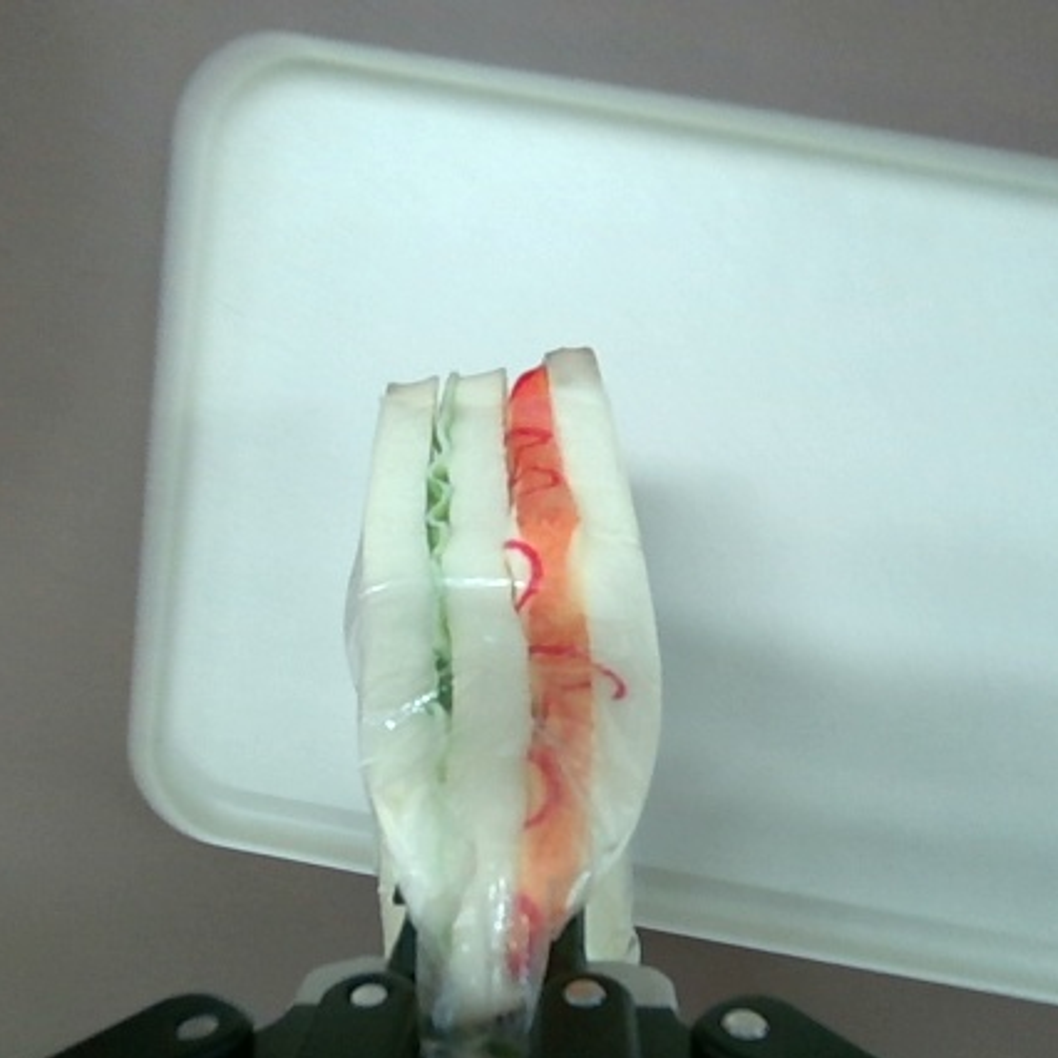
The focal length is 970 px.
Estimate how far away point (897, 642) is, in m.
0.324
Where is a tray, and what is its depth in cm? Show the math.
Position in the image: (947, 475)
Edges: (666, 929), (801, 121)
Size in pixels = √((801 − 666)² + (929 − 121)²) = 819 px
Real size ≈ 27.4 cm
Depth = focal length × real size ÷ size in pixels = 970 × 27.4 ÷ 819 = 32.5 cm
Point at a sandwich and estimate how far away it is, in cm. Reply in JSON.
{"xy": [497, 674], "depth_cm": 13.3}
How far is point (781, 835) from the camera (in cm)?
34.0
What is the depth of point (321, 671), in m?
0.339
